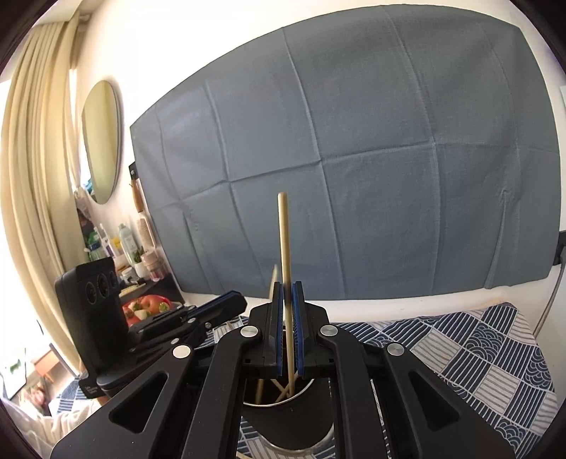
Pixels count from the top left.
farther-by pixel (294, 227) vs pixel (306, 160) ... 6 cm
range to pixel (198, 331) ... 14 cm
camera-to-pixel (397, 228) distance ... 36 cm
pixel (230, 52) camera distance ... 34 cm
pixel (306, 160) to pixel (230, 52) dist ... 31 cm
